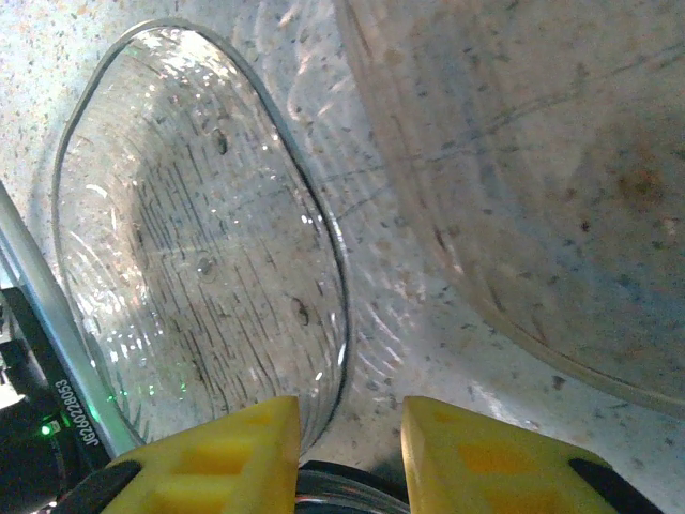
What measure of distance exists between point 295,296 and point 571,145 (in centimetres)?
8.6

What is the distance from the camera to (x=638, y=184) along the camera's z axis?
7.8 cm

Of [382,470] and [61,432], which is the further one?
[61,432]

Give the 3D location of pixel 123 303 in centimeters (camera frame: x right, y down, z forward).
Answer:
(-10.5, 2.0, 19.8)

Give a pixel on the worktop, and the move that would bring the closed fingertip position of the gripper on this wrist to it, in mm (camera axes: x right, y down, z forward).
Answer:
(459, 371), offset (28, -7, 13)

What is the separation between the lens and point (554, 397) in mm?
94

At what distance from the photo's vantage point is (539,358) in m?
0.10

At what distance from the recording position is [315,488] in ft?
0.37

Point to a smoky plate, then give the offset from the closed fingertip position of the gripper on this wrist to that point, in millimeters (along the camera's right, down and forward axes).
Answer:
[535,161], offset (39, -56, -6)

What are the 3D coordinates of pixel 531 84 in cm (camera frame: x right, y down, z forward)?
(3.9, -3.6, 8.5)

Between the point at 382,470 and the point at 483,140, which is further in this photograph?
the point at 382,470

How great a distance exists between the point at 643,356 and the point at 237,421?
0.265ft

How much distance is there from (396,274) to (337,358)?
3.5 cm

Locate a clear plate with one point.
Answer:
(204, 268)

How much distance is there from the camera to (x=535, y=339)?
0.309ft

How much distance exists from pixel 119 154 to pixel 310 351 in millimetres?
123

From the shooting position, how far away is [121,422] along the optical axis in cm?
23.4

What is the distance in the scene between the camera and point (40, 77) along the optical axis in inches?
8.21

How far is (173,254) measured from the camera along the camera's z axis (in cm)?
16.8

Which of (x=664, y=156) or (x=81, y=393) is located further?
(x=81, y=393)
